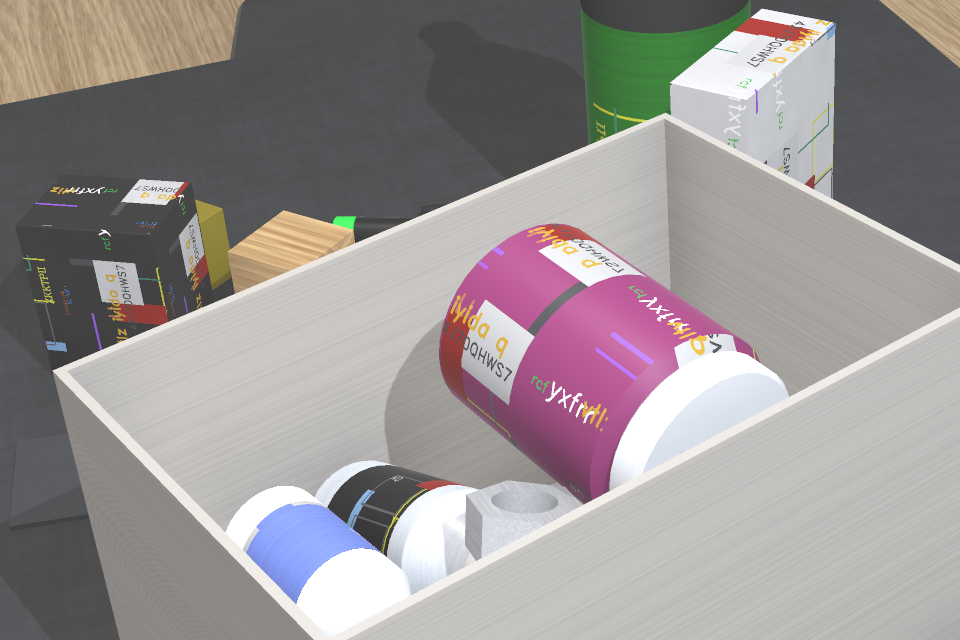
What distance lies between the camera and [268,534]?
0.746 m

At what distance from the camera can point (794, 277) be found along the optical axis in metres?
0.821

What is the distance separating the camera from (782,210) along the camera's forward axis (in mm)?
811

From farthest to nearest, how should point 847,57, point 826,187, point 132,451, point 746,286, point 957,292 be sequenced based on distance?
point 847,57
point 826,187
point 746,286
point 957,292
point 132,451

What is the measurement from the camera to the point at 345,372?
810 millimetres

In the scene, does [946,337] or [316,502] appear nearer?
[946,337]

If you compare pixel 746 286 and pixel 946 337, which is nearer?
pixel 946 337

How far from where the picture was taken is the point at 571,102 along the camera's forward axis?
1.251 metres

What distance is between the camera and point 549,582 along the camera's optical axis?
25.00 inches

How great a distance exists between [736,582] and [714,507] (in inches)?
1.61

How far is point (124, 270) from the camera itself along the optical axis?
980mm

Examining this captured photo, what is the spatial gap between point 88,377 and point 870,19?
750 millimetres

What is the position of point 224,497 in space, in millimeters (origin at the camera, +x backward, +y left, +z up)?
(-799, 106, -74)

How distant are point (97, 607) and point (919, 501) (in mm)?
371

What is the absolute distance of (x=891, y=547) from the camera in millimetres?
746

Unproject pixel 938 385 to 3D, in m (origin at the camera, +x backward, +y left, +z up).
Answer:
(-0.719, -0.171, -0.024)

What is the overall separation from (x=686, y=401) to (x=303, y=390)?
0.192m

